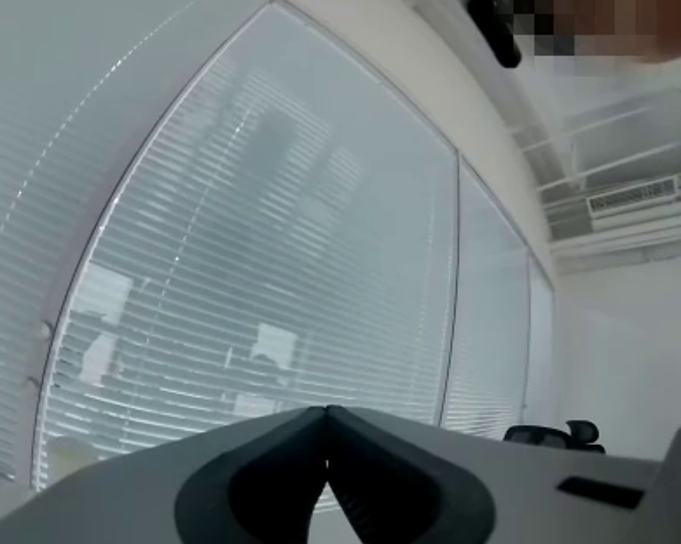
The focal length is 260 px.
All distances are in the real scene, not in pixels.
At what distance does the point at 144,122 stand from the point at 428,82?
1414mm

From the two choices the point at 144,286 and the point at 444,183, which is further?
the point at 444,183

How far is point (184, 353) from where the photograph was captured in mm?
434

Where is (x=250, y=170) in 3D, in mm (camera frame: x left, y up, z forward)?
(208, 242, 579)

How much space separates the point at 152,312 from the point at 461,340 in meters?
1.05

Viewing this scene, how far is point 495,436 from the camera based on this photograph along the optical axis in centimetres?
116.1

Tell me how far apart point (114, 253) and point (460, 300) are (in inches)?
44.39

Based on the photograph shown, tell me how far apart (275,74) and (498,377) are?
5.357ft

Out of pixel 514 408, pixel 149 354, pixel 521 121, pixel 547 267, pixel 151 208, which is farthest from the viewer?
pixel 547 267

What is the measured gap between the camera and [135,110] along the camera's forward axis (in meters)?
0.42

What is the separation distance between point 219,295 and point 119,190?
285 millimetres

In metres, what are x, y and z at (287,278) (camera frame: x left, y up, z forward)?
(0.122, -0.014, 0.596)

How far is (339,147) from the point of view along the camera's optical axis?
2.519 ft

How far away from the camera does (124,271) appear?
39.2 cm

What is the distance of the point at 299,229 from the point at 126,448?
0.59m

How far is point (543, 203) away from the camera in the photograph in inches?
102.52

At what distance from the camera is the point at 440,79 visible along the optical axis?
137.8 centimetres

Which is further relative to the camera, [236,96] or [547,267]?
[547,267]

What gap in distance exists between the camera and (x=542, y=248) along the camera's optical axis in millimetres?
2215

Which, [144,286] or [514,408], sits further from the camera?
[514,408]

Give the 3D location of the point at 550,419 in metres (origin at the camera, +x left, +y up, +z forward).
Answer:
(-2.215, -1.496, 2.094)

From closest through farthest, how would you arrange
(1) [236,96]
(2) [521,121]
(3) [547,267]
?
(1) [236,96] → (2) [521,121] → (3) [547,267]

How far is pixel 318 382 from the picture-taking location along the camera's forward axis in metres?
0.60
